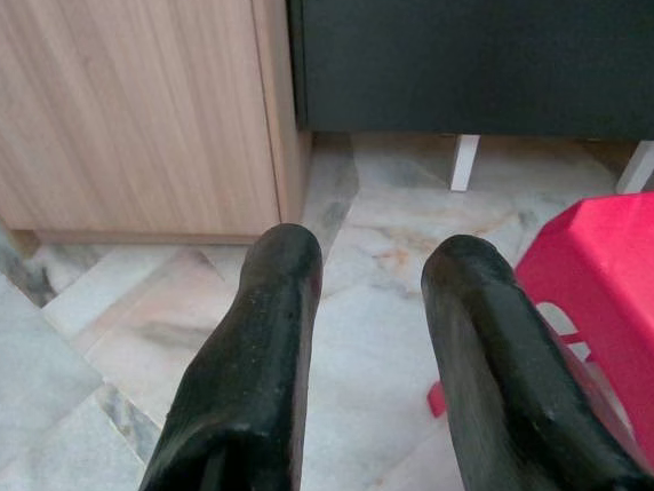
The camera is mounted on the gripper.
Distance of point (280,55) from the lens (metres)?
0.706 metres
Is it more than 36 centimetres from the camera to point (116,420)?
Yes
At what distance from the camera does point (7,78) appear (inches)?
26.5 inches
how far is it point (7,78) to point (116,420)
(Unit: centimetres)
53.9 centimetres
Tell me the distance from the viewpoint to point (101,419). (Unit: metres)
0.736 metres
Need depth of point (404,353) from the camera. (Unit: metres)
0.806 metres
